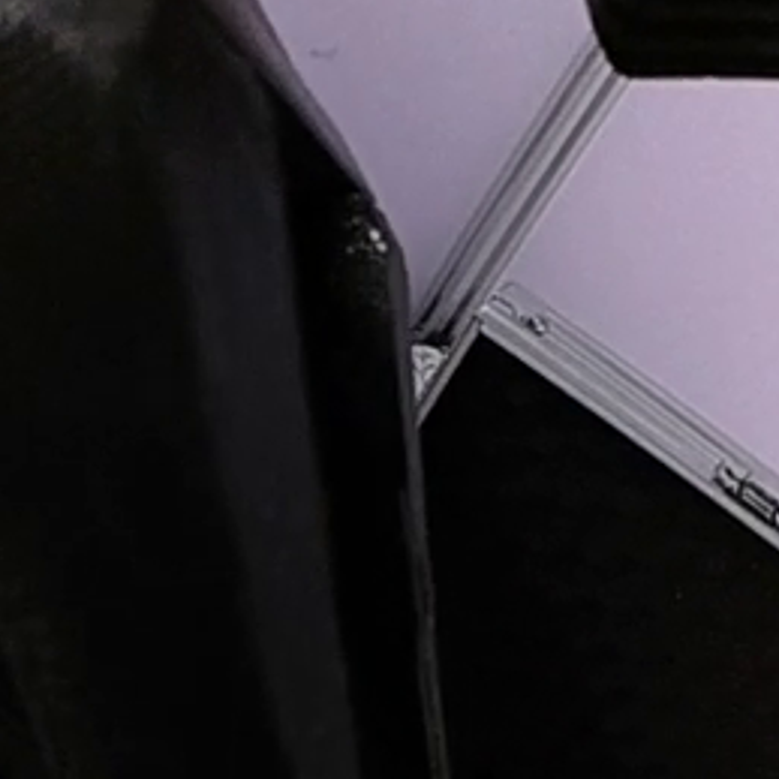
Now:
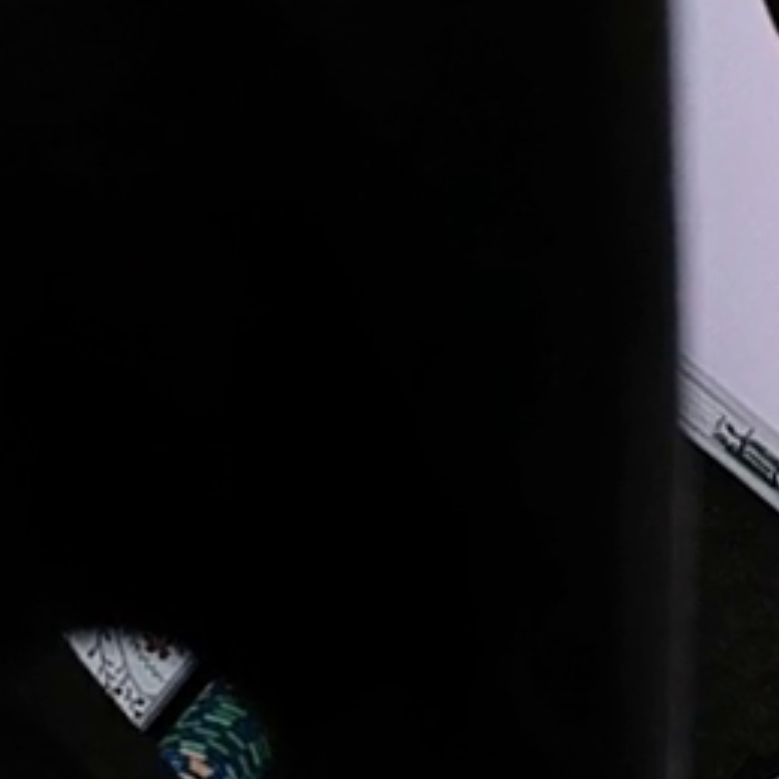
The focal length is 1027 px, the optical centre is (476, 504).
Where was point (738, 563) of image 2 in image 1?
[744, 603]
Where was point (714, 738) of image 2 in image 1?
[734, 776]
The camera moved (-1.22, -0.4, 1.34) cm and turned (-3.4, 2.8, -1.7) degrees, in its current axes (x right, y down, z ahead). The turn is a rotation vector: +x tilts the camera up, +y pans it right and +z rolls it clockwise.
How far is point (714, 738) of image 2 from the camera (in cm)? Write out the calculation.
In image 1: (734, 776)
Lens distortion: too large to triangulate
Estimated depth ≈ 37.8 cm
